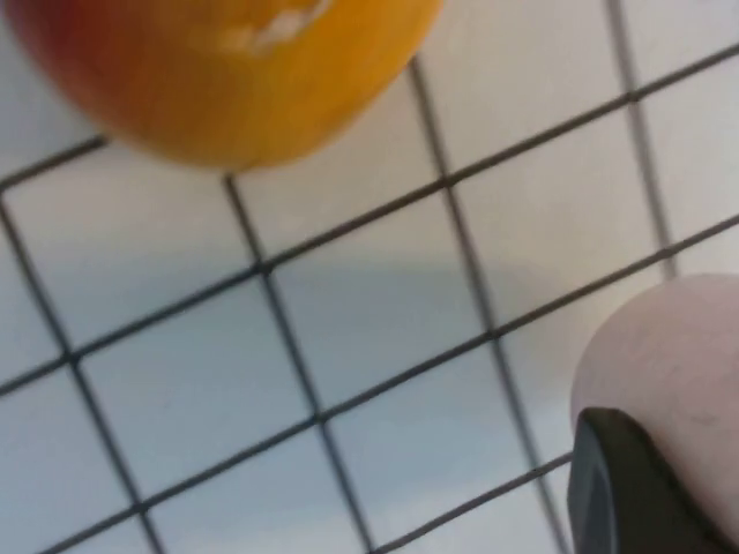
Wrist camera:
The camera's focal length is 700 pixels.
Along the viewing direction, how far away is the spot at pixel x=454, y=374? The spot at pixel x=454, y=374 lies at roughly 20.7 cm from the camera.
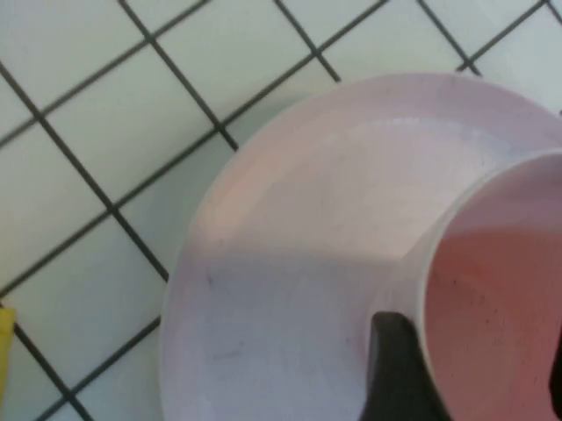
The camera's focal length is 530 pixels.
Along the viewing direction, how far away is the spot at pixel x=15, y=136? The spot at pixel x=15, y=136 lies at roughly 21.1 cm from the camera.
